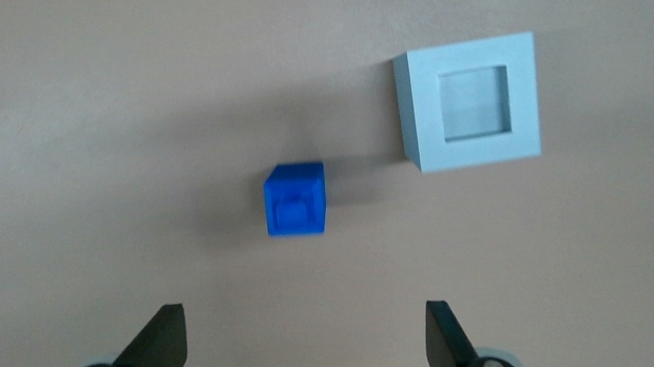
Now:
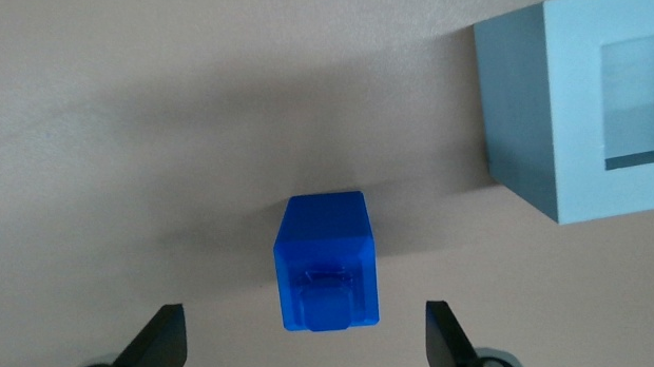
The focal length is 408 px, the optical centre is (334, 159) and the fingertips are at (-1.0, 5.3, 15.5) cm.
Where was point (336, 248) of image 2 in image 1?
[299, 184]
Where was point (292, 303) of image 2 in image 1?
[272, 216]
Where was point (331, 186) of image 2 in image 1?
[303, 158]
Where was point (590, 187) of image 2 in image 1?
[438, 151]
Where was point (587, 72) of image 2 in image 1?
[432, 89]
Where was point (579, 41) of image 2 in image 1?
[426, 73]
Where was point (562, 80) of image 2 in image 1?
[419, 93]
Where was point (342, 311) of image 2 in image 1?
[300, 217]
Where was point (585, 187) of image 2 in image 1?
[436, 151]
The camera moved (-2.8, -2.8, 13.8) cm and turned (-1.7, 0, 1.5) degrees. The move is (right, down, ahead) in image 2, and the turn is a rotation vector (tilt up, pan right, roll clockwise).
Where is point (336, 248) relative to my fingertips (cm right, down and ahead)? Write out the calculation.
Same point in image 1: (299, 184)
Lens distortion: small
Without the rotation = (299, 184) rotated by (1.7, 0, -1.5) degrees = (300, 173)
Parallax in y = 173 − 248 = -75 px
Pixels from centre = 173 − 159 = 14 px
Depth = (focal length × move down − pixels from centre × move ahead) ÷ parallax = (408 × (-2.8) − 14 × 13.8) ÷ (-75) = (-1142.4 − 193.2) ÷ (-75) = -1335.6 ÷ (-75) = 17.8 cm
Right of the camera = (x − centre x) × depth ÷ focal length = (336 − 334) × 17.8 ÷ 408 = 0.1 cm
Down from the camera = (y − centre y) × depth ÷ focal length = (248 − 159) × 17.8 ÷ 408 = 3.9 cm
Offset = (right, down, depth) − fingertips = (0.1, 3.9, 17.8) − (-1.0, 5.3, 15.5) = (1.1, -1.4, 2.3) cm
Would the fingertips close on that exact spot? no
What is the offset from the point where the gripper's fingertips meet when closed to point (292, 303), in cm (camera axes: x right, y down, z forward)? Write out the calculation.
Same point in image 1: (272, 216)
Lens distortion: small
Without the rotation = (272, 216) rotated by (1.7, 0, -1.5) degrees = (274, 205)
Parallax in y = 205 − 303 = -98 px
Pixels from centre = 205 − 159 = 46 px
Depth = (focal length × move down − pixels from centre × move ahead) ÷ parallax = (408 × (-2.8) − 46 × 13.8) ÷ (-98) = (-1142.4 − 634.8) ÷ (-98) = -1777.2 ÷ (-98) = 18.1 cm
Right of the camera = (x − centre x) × depth ÷ focal length = (292 − 334) × 18.1 ÷ 408 = -1.9 cm
Down from the camera = (y − centre y) × depth ÷ focal length = (303 − 159) × 18.1 ÷ 408 = 6.4 cm
Offset = (right, down, depth) − fingertips = (-1.9, 6.4, 18.1) − (-1.0, 5.3, 15.5) = (-0.9, 1.1, 2.6) cm
Would the fingertips close on that exact spot? no
